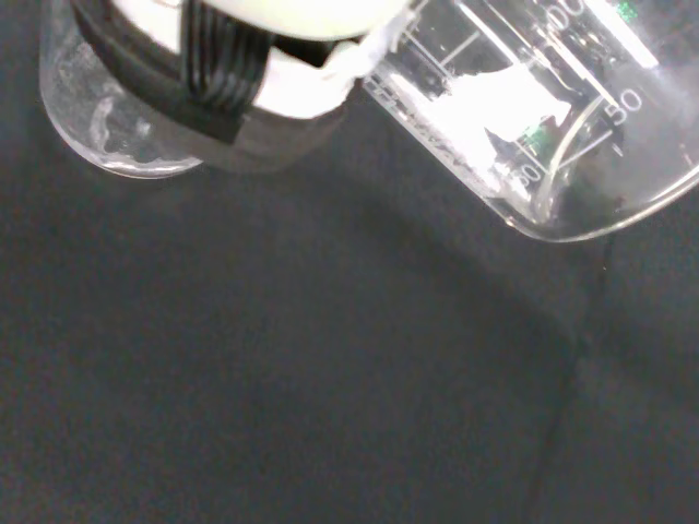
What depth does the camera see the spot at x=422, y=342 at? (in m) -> 0.270 meters
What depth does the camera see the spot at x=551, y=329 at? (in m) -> 0.301 meters
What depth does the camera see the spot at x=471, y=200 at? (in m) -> 0.296 meters
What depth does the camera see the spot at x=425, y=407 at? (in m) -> 0.265 meters
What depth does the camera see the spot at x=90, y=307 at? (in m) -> 0.218 meters
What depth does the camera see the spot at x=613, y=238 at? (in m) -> 0.330 meters
